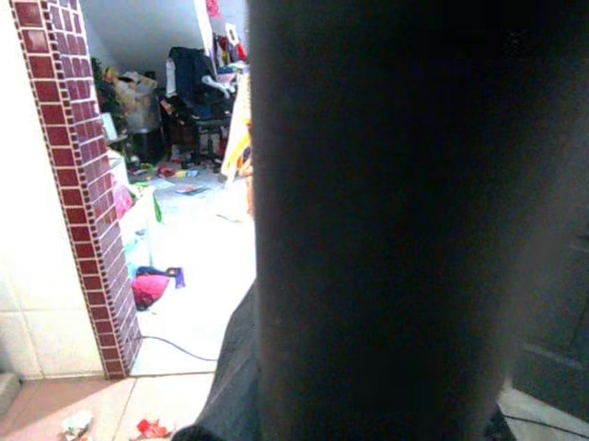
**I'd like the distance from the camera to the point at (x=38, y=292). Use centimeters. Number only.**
100.7

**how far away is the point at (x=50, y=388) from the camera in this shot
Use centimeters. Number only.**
109.6

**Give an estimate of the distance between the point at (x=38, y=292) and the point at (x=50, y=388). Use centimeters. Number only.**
30.9

